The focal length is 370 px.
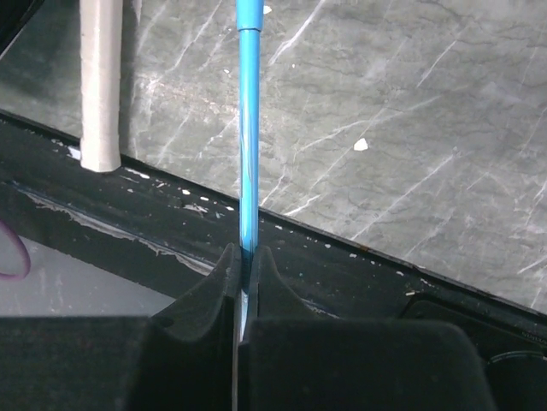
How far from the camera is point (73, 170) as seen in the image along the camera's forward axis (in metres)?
0.319

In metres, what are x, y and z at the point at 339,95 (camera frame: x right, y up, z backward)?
(0.043, 0.071, -0.242)

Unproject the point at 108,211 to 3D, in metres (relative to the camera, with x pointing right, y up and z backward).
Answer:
(-0.148, -0.006, -0.329)

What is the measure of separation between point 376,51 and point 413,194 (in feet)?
0.324

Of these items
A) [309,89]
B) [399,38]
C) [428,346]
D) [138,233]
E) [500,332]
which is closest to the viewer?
[428,346]

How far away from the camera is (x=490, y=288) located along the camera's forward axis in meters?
0.278

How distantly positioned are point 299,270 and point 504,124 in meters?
0.177

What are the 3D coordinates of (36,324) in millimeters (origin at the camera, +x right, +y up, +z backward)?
(-21, -11, -32)

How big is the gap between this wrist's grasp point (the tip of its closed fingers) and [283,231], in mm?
148

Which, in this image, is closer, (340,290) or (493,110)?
(493,110)

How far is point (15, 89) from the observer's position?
0.298 metres

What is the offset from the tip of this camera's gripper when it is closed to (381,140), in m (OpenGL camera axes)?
(0.082, 0.061, -0.100)

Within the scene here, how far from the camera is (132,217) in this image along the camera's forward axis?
1.067 feet

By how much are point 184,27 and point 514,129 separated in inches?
8.65

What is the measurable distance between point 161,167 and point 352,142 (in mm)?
151

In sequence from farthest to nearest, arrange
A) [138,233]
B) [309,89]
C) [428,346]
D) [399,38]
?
[138,233] → [309,89] → [399,38] → [428,346]

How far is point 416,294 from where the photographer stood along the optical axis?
292mm

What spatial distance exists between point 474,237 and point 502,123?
3.17 inches

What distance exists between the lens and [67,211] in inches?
13.26

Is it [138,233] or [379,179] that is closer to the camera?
[379,179]

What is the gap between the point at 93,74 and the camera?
9.93 inches

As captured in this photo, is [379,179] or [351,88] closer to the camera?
[351,88]

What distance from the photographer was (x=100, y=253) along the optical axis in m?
0.349

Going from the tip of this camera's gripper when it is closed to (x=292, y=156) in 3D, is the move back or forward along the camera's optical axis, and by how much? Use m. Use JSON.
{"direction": "forward", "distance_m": 0.119}

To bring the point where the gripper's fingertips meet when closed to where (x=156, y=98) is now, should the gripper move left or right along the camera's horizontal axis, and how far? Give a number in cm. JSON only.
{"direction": "left", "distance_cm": 7.7}

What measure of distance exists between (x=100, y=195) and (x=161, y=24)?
0.157 m

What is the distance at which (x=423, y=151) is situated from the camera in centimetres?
24.6
